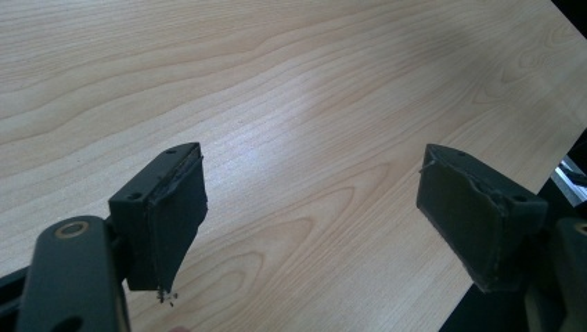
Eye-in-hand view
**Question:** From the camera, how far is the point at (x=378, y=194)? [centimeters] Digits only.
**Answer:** 20.6

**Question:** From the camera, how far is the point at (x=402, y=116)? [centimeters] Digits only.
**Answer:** 24.6

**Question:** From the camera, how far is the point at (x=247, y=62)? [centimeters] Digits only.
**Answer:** 20.9

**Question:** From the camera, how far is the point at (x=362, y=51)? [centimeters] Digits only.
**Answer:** 25.9

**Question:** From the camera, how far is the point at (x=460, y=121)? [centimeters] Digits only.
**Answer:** 27.3

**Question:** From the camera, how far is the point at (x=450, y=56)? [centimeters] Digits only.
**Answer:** 30.9

